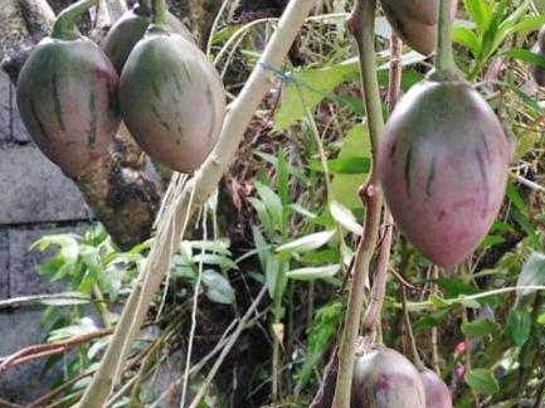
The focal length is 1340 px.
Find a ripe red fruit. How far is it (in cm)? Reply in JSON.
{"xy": [443, 168], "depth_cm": 45.6}
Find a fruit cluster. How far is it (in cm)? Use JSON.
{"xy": [122, 90], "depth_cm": 52.5}
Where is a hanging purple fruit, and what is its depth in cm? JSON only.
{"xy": [69, 93], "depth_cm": 51.9}
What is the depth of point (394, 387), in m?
0.651
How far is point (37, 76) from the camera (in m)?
0.518
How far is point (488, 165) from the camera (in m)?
0.463
